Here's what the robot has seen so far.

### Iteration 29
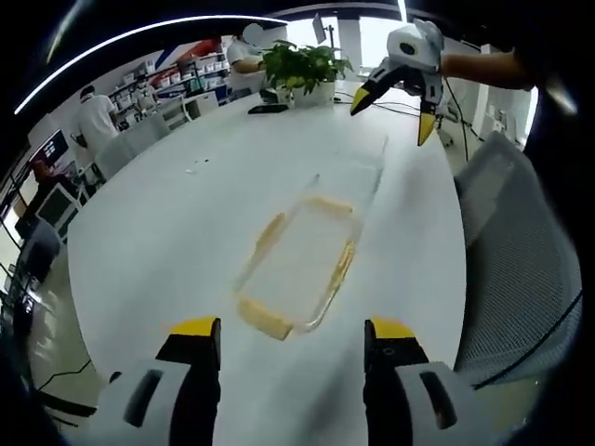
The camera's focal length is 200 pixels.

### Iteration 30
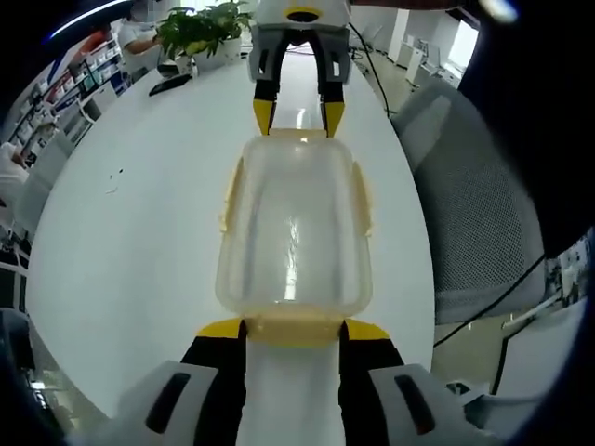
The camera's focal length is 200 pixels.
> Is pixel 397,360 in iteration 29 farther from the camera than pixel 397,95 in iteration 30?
no
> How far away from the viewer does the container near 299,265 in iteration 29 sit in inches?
~9.4 inches
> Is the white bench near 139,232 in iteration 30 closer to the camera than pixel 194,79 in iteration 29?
yes
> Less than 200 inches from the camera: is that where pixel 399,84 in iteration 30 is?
yes
